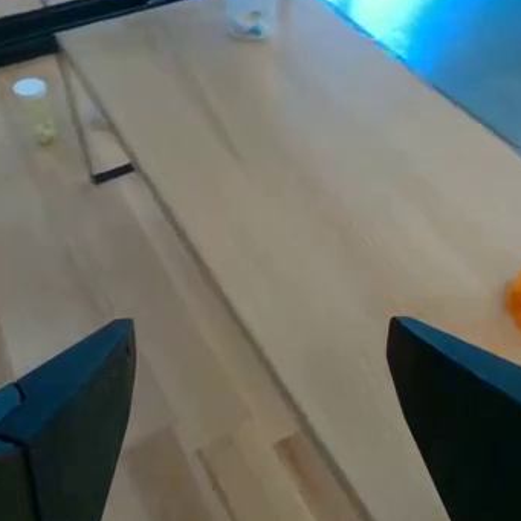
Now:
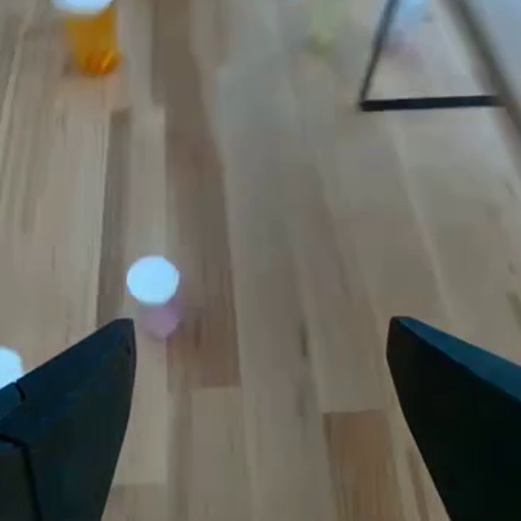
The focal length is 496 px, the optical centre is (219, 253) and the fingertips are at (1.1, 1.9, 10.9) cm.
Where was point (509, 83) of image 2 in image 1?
[131, 151]
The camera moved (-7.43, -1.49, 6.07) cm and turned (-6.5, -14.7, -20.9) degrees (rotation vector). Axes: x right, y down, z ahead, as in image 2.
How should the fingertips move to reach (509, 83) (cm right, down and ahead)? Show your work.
Match in image 1: (131, 151)
Lens distortion: small
With the camera's turn undone = (131, 151) rotated by (6.5, 14.7, 20.9) degrees = (310, 90)
Parallax in x = 310 − 509 = -199 px
Pixels from centre = 310 − 219 = 91 px
Depth = (focal length × move right − pixels from centre × move ahead) / parallax = (496 × (-7.43) − 91 × 6.07) / (-199) = (-3685.28 − 552.37) / (-199) = -4237.65 / (-199) = 21.3 cm
Right of the camera ≈ 12.6 cm
Down from the camera ≈ -7.4 cm
From the fingertips = (right, down, depth) − fingertips = (12.6, -7.4, 21.3) − (1.1, 1.9, 10.9) = (11.5, -9.3, 10.4) cm
Between the fingers? no
